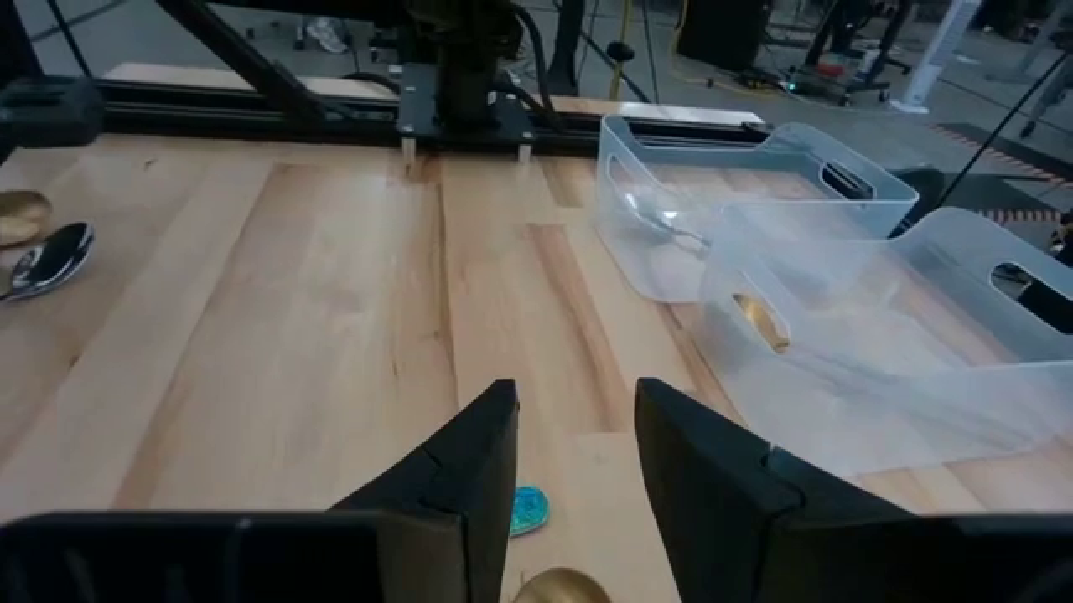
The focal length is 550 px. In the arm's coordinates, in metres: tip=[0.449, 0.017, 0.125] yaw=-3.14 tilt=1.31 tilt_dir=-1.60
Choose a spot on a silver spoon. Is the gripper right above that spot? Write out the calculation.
Silver spoon: at (46, 267)
Where the gripper would land: below the picture
Gap right in the picture: about -0.276 m
Gap up in the picture: about 0.181 m
Picture right, in the arm's axes = (cos(yaw), sin(yaw)) = (cos(-3.14), sin(-3.14)) = (-1.000, -0.002)
Picture up, in the arm's axes = (-sin(yaw), cos(yaw)) = (0.002, -1.000)
Move = gap right * picture right + gap up * picture up = -0.276 * (-1.000, -0.002) + 0.181 * (0.002, -1.000) = (0.276, -0.180) m
New position = tip + move = (0.449, 0.017) + (0.276, -0.180) = (0.725, -0.163) m
Length of the move = sqrt(0.276^2 + (-0.180)^2) = 0.330 m
Lined up (within 0.02 m)? 0.330 >= 0.02, so no
